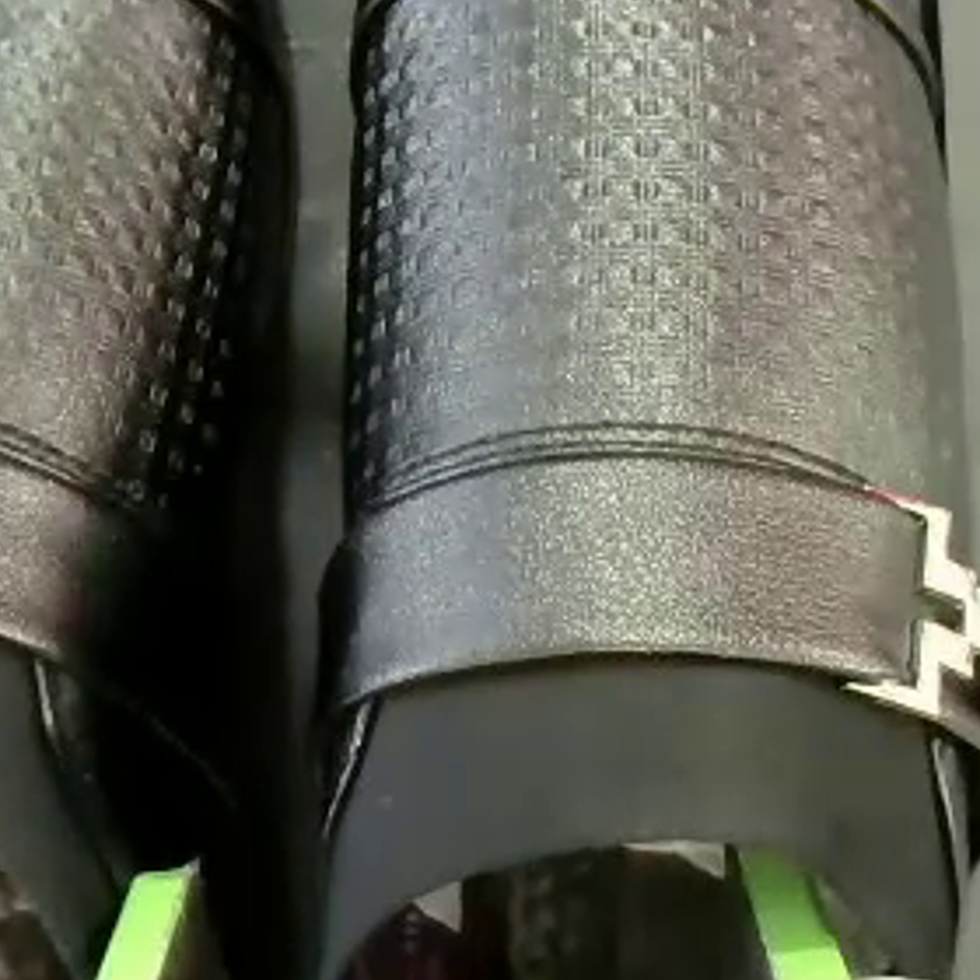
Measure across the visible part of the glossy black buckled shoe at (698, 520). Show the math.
Actual size: about 6.6 cm
Edge pixels: (352, 517), (954, 523)
Apparent size = sqrt((954 - 352)^2 + (523 - 517)^2) = 602 px
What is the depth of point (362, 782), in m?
0.126
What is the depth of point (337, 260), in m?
0.198
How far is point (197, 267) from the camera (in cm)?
16.3
